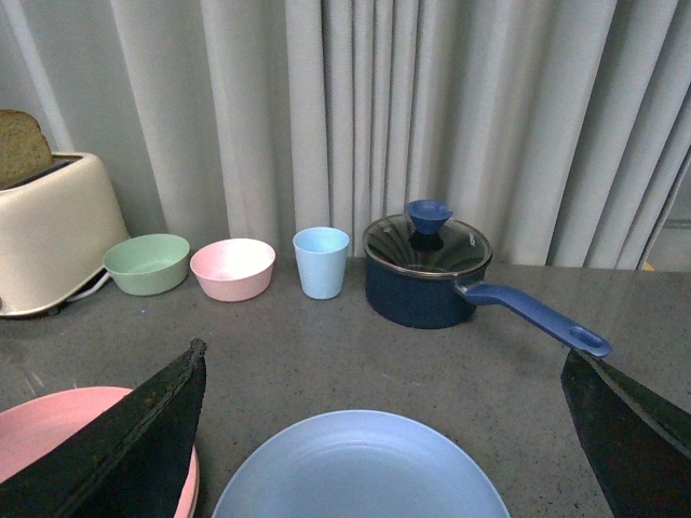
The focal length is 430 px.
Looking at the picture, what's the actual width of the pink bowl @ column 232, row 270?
113 mm.
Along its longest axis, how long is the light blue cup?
107 mm.
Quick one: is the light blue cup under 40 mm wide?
No.
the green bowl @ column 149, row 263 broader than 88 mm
Yes.
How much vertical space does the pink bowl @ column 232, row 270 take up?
45 mm.
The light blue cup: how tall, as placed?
82 mm.
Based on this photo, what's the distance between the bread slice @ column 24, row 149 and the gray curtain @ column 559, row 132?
710 mm.
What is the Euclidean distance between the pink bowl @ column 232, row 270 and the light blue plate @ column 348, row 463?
371 mm.
